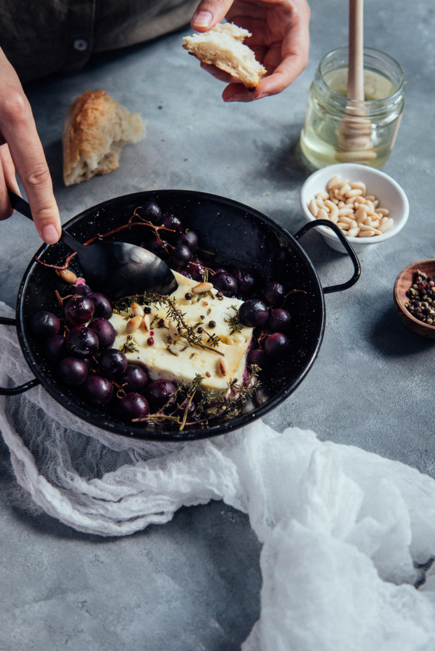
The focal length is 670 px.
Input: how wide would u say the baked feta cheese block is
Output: I'd put it at 3.9 inches.
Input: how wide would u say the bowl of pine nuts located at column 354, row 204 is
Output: I'd put it at 3.6 inches.
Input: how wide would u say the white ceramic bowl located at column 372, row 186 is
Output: I'd put it at 3.7 inches.
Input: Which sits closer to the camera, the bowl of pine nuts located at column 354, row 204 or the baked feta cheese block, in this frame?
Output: Closer: the baked feta cheese block
